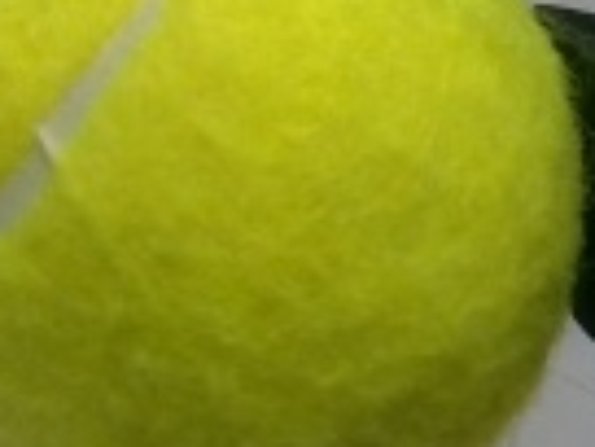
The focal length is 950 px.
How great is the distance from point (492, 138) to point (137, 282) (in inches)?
1.17

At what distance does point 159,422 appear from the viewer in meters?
0.075

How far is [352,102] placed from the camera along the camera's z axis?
71mm

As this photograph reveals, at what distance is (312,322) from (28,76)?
0.029m

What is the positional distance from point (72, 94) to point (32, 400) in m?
0.026

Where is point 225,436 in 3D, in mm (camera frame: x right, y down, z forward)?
(-6, 16, 75)

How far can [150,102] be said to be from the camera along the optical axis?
69 millimetres

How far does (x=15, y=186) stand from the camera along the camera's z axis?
0.072 m

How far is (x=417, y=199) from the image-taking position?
7.4 cm

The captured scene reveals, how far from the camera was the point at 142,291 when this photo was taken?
7.1 cm

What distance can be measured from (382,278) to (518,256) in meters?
0.013

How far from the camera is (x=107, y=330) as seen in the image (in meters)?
0.072

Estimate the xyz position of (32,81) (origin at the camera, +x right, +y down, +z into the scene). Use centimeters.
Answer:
(-2.0, -1.1, 7.1)

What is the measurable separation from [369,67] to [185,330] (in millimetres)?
24

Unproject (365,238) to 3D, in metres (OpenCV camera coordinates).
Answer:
(0.005, 0.001, 0.073)

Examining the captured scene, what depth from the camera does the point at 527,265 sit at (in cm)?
8.2

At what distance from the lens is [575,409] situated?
0.274 metres
